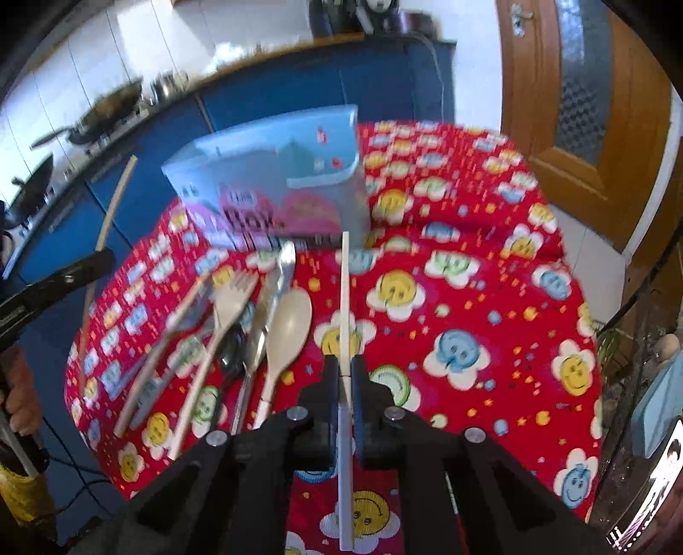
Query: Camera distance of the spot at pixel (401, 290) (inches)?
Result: 7.1 inches.
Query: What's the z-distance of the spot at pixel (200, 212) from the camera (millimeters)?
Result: 225 millimeters.
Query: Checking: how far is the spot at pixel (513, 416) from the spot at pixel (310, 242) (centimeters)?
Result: 20.5 centimeters.
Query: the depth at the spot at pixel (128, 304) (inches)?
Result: 9.9 inches.
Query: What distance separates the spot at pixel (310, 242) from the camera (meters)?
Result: 0.227 meters.
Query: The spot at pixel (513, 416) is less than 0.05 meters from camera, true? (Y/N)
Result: N.
